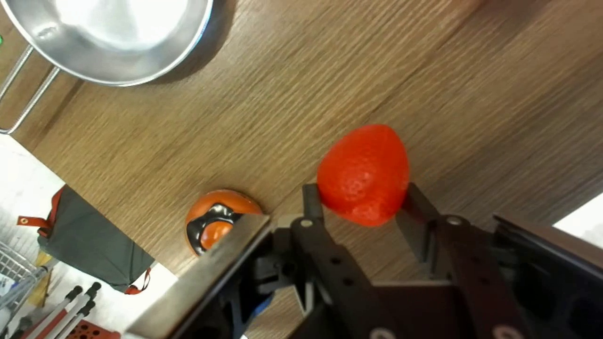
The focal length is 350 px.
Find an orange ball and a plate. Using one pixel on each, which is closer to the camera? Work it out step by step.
Orange ball: pixel (366, 171), depth: about 15.2 cm
Plate: pixel (122, 37), depth: about 23.5 cm
Compare the depths: 15.2 < 23.5
Closer: orange ball
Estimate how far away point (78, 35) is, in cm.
23.2
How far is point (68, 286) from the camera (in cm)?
113.4
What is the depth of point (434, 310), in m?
0.088
